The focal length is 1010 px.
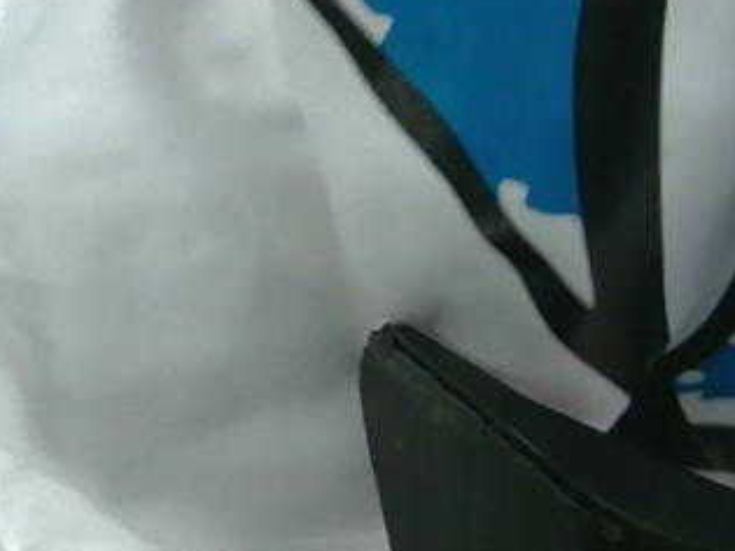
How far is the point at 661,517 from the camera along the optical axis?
8.5 centimetres

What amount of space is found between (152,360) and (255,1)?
5.6cm

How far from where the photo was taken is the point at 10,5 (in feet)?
0.405

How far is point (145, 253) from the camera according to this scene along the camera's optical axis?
0.137 metres

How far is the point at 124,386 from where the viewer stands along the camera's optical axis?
0.498 ft

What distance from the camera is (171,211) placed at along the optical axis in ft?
0.438

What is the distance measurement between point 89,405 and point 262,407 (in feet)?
0.091

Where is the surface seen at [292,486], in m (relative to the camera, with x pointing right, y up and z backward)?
(-0.012, -0.033, -0.162)

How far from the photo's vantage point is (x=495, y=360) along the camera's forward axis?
0.441 ft

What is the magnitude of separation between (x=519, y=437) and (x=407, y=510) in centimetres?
3.1

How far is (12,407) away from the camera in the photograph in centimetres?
16.0

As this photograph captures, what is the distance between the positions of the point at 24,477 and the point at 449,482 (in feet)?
0.302

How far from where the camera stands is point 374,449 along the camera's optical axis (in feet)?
0.475

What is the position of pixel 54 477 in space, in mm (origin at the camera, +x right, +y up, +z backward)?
(-54, -35, -170)

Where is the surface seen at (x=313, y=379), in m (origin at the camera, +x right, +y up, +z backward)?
(-0.008, -0.015, -0.151)

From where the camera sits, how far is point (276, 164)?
0.437 ft
